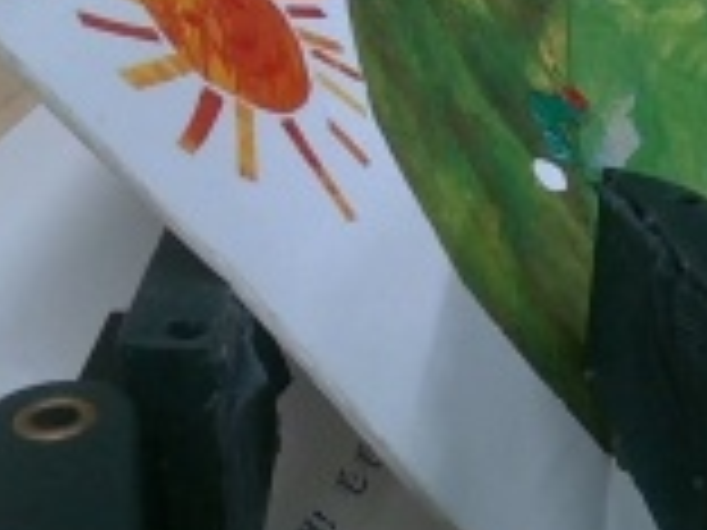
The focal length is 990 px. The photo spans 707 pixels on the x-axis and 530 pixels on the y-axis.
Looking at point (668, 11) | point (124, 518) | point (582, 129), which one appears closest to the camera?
point (124, 518)

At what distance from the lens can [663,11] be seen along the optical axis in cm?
15.8

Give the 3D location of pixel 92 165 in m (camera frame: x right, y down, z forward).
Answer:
(-0.038, -0.015, 0.144)

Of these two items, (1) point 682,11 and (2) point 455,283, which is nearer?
(2) point 455,283

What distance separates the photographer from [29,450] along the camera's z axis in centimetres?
6.7

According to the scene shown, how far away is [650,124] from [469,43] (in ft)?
0.10

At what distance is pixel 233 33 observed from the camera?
0.10 metres

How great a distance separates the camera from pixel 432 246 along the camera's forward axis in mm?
102

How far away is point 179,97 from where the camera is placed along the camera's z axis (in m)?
0.09

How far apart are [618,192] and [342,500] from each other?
6.0 centimetres

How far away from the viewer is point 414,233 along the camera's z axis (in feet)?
0.33

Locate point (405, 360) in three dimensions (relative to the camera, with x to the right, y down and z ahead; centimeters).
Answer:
(0.5, 0.9, 9.5)

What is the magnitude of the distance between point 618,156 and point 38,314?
81 mm

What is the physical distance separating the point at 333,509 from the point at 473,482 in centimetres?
4.3

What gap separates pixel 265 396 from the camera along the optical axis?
0.284ft

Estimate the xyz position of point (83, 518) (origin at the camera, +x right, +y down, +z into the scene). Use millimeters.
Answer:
(-16, 15, 61)

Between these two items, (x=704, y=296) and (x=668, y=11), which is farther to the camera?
(x=668, y=11)

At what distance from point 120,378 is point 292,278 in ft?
0.06

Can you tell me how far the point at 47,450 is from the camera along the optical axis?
67 mm

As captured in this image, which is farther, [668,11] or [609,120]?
[668,11]

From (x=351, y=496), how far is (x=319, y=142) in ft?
0.18

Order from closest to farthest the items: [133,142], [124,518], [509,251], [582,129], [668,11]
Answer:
1. [124,518]
2. [133,142]
3. [509,251]
4. [582,129]
5. [668,11]

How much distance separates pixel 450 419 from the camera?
9.5cm
